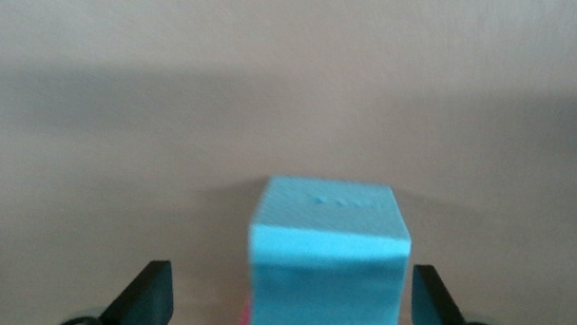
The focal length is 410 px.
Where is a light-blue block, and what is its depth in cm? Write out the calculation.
Position in the image: (330, 243)
Opposite edges: (251, 269), (403, 284)
Size in pixels = √((403 - 251)² + (284 - 269)²) = 153 px
Physical size ≈ 5.8 cm
Depth = focal length × physical size / size in pixels = 410 × 5.8 / 153 = 15.5 cm
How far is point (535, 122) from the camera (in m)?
0.20
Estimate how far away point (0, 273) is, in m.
0.22
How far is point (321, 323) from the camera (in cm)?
15.7
